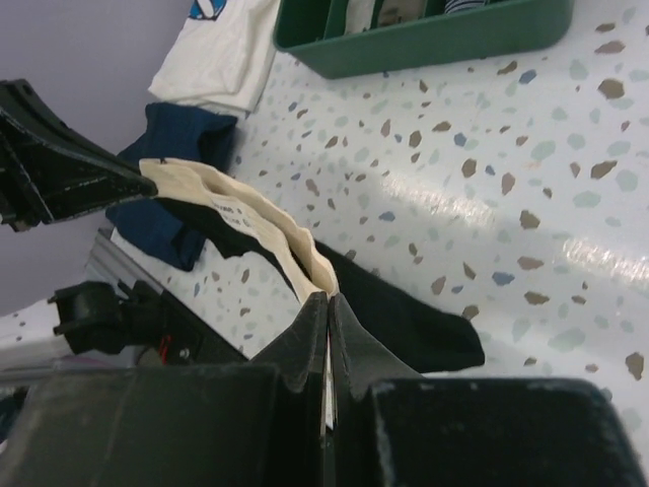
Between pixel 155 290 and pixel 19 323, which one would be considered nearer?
pixel 19 323

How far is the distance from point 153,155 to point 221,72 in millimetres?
182

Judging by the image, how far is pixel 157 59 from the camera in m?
0.724

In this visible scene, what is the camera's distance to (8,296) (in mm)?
713

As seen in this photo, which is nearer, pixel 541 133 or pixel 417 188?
pixel 541 133

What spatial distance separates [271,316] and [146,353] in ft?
0.890

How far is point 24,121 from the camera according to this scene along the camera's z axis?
276mm

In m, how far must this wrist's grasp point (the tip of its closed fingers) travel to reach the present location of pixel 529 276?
0.263

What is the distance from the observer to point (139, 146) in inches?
27.09

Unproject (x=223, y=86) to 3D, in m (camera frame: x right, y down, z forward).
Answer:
(-0.164, -0.246, 0.598)

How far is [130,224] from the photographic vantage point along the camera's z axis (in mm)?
650

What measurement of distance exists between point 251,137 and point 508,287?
0.407m

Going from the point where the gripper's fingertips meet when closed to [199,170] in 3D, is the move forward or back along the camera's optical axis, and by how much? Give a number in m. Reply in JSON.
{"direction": "forward", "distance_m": 0.129}

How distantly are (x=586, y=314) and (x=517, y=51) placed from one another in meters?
0.251

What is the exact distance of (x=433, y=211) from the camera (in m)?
0.406

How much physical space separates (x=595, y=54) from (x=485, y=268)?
0.688 ft

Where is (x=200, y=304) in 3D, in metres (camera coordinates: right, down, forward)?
(-0.194, 0.081, 0.585)

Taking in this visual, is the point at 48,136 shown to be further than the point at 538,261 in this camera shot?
No

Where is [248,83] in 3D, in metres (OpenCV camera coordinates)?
(-0.122, -0.243, 0.581)

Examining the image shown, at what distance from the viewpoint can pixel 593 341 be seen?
12.33 inches

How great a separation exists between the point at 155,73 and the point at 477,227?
658mm

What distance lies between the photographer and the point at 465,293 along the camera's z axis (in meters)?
0.375

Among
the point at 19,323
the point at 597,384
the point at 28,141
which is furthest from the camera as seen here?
the point at 19,323

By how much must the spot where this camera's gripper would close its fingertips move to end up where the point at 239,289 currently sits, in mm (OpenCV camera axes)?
(-125, 36, 395)

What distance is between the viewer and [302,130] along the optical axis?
0.526 meters

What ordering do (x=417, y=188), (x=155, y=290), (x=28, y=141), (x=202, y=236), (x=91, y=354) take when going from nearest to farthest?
(x=28, y=141) < (x=417, y=188) < (x=202, y=236) < (x=155, y=290) < (x=91, y=354)

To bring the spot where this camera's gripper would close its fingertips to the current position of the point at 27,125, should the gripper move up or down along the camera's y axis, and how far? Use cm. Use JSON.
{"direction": "up", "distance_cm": 10.5}
